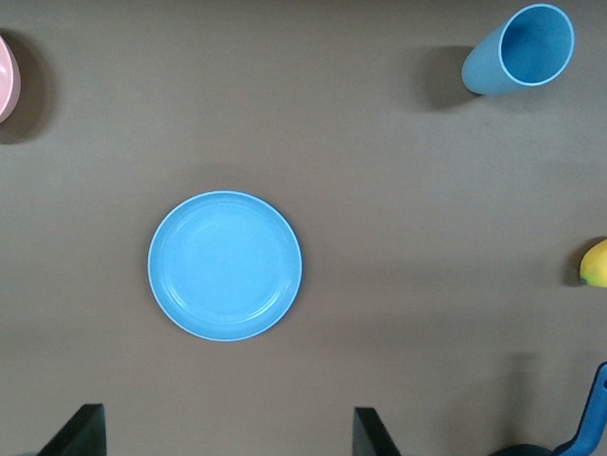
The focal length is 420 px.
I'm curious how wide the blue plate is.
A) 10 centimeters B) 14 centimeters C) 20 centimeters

C) 20 centimeters

